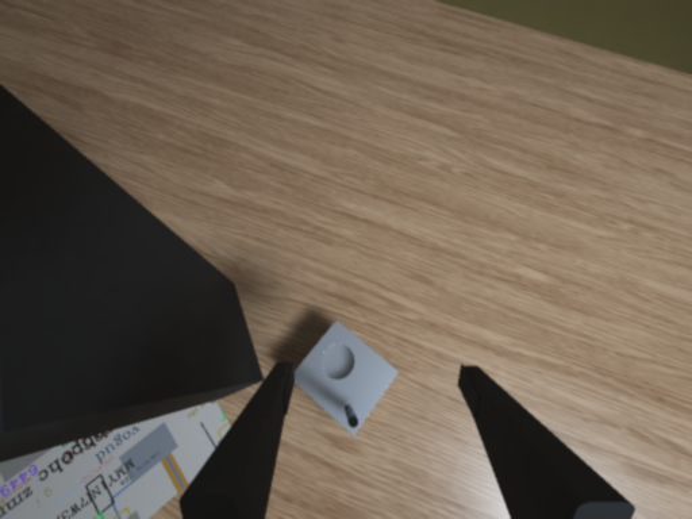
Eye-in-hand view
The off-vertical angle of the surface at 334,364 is 90°.
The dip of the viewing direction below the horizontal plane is 70°.
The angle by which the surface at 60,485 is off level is 0°.
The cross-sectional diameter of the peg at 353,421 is 0.6 centimeters.
